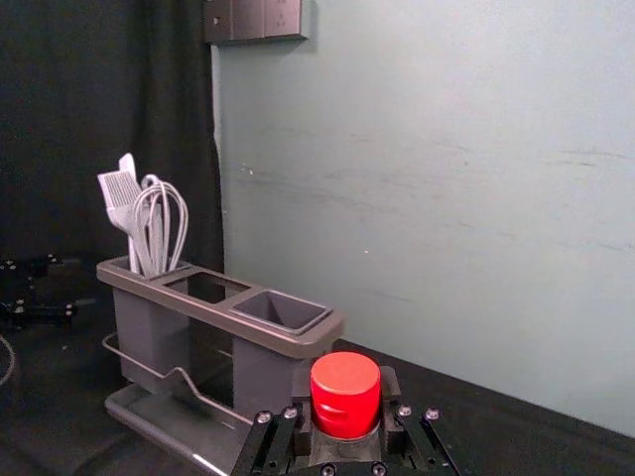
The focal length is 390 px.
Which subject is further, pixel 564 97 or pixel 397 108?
pixel 397 108

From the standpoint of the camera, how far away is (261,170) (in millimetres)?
948

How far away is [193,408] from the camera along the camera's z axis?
0.401m

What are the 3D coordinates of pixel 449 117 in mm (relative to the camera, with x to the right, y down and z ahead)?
(243, -222, 711)

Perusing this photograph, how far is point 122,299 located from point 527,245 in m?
0.653

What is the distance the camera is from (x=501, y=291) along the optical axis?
29.00 inches

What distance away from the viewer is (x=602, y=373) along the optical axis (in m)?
0.684

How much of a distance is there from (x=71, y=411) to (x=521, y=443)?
0.461m

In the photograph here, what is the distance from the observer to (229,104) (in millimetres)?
950

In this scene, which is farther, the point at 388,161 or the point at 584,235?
the point at 388,161

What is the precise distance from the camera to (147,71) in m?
0.858

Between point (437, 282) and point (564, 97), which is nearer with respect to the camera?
point (564, 97)

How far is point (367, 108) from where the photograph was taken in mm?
783

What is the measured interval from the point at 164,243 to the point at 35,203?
60.3 cm

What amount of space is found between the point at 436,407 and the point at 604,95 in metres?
0.537

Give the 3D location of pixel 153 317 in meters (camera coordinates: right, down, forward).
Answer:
(-0.146, 0.070, 0.346)

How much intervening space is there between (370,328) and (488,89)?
545mm

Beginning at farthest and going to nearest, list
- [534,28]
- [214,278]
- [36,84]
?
[36,84] → [534,28] → [214,278]

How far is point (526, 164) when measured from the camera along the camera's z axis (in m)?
0.668

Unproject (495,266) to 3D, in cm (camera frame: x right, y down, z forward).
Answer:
(33.6, 5.2, 73.1)

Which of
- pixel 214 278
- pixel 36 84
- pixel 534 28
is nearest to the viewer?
pixel 214 278

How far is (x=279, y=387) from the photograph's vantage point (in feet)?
0.913

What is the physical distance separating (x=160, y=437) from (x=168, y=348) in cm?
8.0
